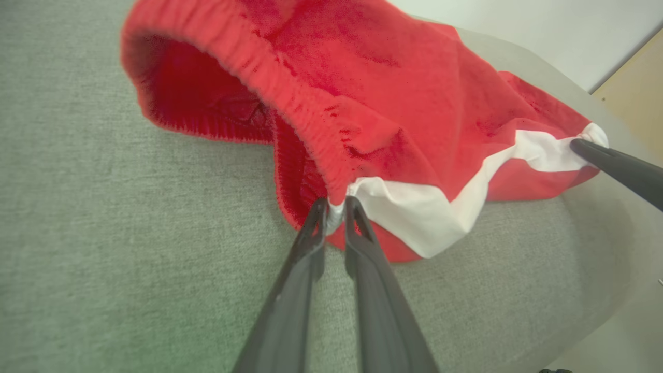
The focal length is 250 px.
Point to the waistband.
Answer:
(290, 98)

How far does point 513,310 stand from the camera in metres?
0.149

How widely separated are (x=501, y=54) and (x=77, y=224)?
0.565 meters

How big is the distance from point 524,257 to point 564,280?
1.48 inches

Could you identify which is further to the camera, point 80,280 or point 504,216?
point 504,216

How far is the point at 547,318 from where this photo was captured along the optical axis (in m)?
0.154

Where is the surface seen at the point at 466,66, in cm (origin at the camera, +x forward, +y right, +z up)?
(18.4, 10.2, 10.0)

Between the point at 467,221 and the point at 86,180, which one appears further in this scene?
the point at 467,221

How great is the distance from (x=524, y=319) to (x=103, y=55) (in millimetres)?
305

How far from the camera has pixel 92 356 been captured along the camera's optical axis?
8.5cm

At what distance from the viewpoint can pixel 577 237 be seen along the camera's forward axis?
199 mm

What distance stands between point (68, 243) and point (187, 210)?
0.046 metres

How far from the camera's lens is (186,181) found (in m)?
0.121

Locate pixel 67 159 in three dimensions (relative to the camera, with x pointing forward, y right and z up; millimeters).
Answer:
(109, -121, 18)

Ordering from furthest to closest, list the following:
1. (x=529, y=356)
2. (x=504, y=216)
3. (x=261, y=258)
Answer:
(x=504, y=216)
(x=529, y=356)
(x=261, y=258)

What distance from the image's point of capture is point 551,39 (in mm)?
756

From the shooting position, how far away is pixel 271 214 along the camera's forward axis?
0.414 feet

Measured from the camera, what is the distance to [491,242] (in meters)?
0.167
